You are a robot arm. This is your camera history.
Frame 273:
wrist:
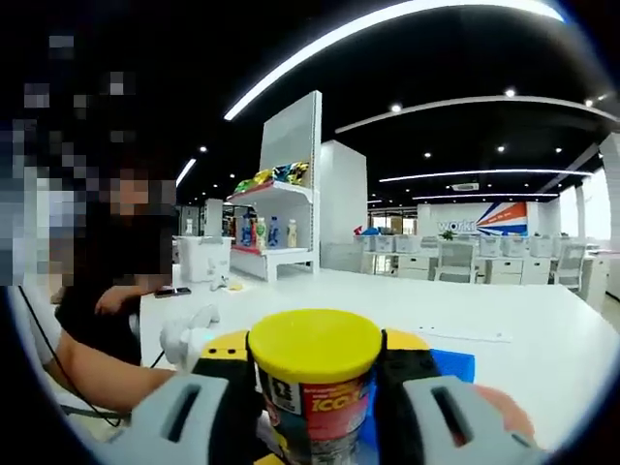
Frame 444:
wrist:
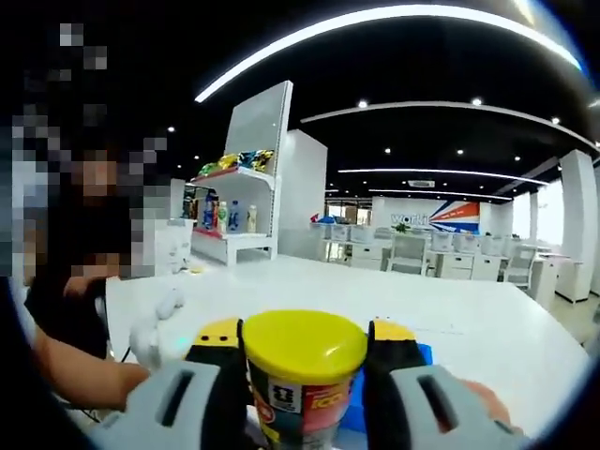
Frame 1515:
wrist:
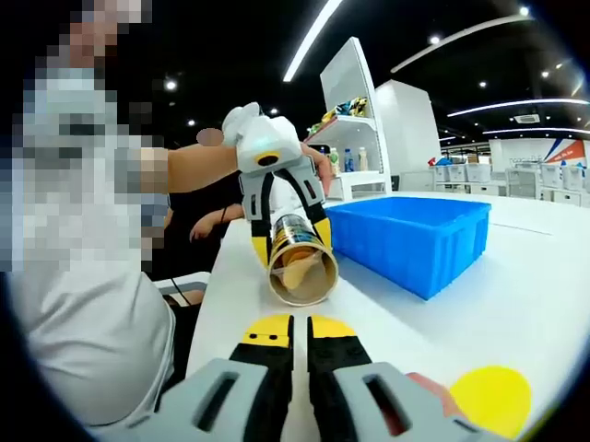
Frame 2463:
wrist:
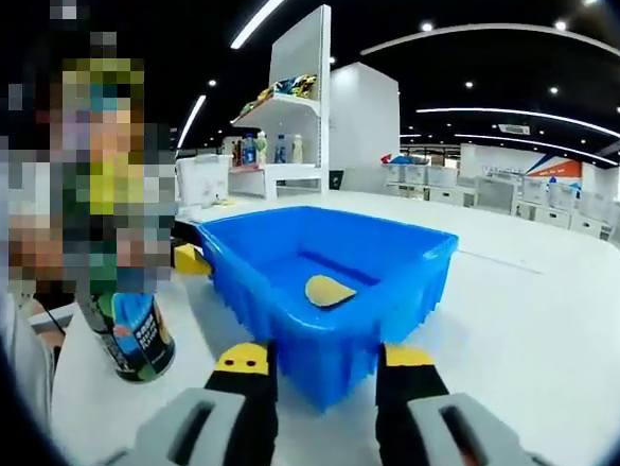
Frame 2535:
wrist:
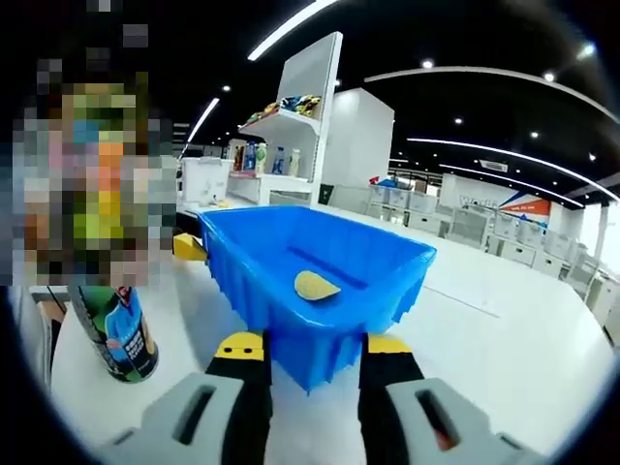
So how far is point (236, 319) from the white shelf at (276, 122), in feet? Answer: 3.9
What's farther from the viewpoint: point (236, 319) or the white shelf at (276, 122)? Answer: white shelf at (276, 122)
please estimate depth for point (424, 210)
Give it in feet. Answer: 7.3
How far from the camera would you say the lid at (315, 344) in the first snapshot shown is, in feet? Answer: 0.3
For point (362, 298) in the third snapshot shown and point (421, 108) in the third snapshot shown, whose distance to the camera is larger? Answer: point (421, 108) in the third snapshot shown
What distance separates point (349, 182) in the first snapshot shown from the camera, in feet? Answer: 10.7
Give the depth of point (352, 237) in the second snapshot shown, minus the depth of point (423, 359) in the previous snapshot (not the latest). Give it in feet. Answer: 8.4
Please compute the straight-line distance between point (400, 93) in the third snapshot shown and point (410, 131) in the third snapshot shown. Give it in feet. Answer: 2.2
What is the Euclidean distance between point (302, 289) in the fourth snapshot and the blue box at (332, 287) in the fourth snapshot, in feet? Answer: 0.1
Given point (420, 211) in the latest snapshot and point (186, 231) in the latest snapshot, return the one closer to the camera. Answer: point (186, 231) in the latest snapshot
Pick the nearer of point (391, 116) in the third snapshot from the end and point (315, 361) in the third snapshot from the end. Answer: point (315, 361) in the third snapshot from the end
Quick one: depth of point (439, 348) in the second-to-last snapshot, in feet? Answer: 0.4
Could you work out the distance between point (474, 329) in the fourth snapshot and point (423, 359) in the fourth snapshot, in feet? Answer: 0.4
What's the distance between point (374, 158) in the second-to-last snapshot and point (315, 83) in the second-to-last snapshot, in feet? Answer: 6.7
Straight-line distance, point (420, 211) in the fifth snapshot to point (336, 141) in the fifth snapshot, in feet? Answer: 5.3
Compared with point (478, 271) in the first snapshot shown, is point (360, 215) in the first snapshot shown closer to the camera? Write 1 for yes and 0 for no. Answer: 0
